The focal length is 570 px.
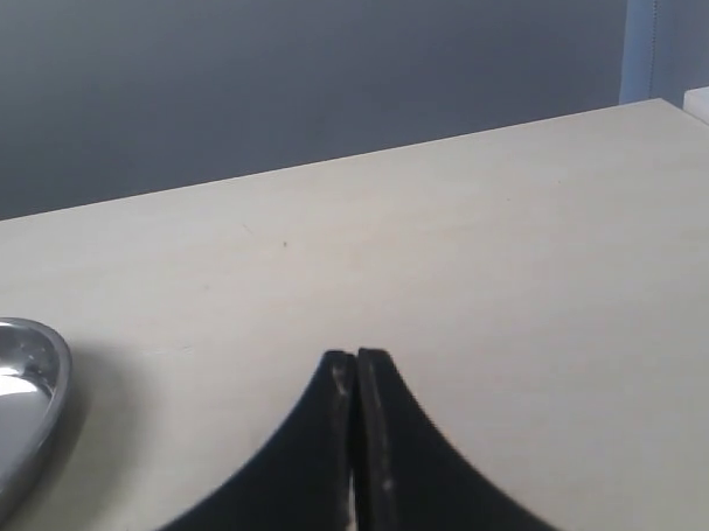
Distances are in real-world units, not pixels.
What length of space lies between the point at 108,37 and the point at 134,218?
0.35 metres

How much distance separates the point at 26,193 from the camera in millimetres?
935

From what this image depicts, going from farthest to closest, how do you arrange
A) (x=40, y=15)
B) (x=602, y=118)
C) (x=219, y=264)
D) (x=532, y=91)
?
(x=532, y=91) → (x=40, y=15) → (x=602, y=118) → (x=219, y=264)

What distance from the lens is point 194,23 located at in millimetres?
788

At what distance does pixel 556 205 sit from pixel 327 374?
15.89 inches

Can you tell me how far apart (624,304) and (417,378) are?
13.9 cm

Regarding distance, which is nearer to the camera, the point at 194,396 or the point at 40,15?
the point at 194,396

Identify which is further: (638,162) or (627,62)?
(627,62)

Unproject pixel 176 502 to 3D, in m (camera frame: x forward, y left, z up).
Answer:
(0.306, 0.091, -0.122)

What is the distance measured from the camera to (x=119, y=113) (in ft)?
2.83

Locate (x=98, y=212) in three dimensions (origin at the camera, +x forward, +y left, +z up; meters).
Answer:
(0.612, 0.270, 0.056)

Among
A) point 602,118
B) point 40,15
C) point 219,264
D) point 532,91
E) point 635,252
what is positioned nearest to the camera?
point 635,252

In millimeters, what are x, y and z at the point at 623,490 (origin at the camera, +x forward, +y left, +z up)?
(270, -123, -103)

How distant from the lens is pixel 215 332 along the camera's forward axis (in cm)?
41.3

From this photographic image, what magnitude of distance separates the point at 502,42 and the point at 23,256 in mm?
690

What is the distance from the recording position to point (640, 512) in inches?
10.24

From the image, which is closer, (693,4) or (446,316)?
(446,316)

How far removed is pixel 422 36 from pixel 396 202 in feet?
1.39

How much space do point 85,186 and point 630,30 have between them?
879 mm

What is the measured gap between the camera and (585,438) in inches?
11.58

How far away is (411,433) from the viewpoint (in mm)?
85

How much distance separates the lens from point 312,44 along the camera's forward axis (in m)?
0.82

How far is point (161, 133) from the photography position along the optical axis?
2.919 feet
